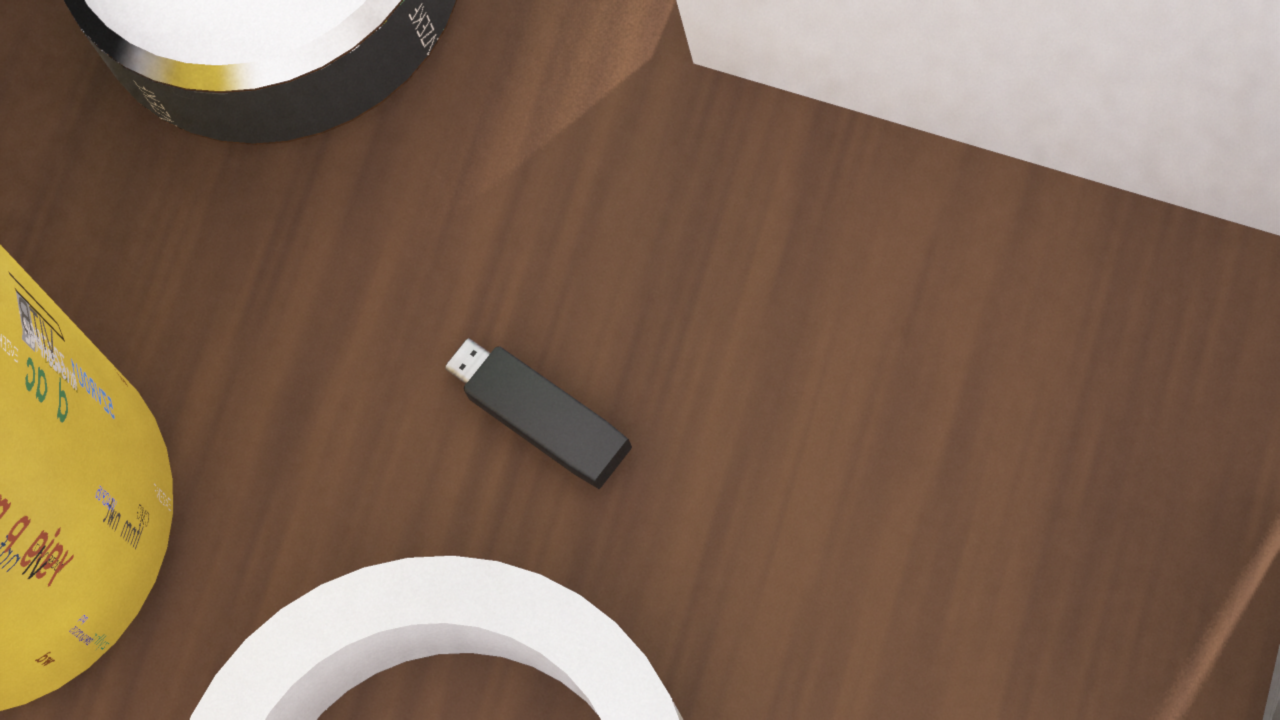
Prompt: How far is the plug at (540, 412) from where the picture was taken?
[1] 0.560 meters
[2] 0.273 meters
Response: 1

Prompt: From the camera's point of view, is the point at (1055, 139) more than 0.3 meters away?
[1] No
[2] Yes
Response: 2

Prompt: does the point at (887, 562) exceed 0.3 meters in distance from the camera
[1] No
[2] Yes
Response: 2

